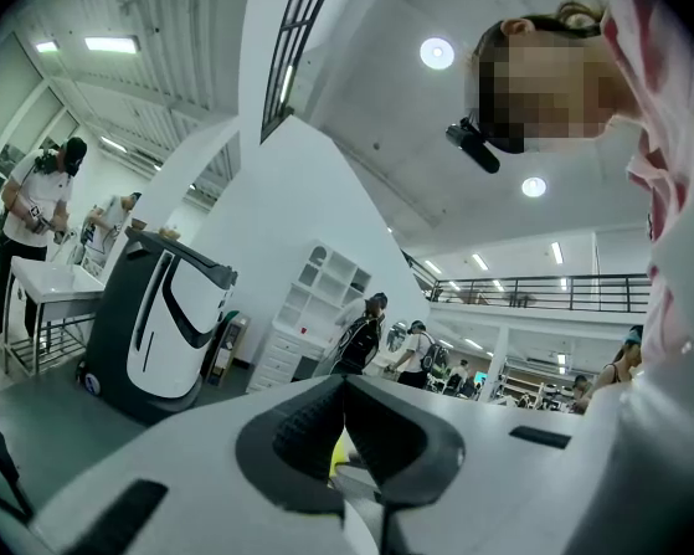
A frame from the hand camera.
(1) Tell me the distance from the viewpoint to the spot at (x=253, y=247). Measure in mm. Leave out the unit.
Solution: 2117
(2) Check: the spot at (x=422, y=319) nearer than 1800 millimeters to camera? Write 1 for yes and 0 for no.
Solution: 0
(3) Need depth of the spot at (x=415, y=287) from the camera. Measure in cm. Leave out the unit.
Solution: 330.9
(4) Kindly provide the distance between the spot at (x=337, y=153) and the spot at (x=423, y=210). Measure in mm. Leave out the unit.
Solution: 4782
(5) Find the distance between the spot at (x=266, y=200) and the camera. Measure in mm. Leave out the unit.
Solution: 2213
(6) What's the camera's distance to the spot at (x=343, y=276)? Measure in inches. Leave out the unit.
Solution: 97.5
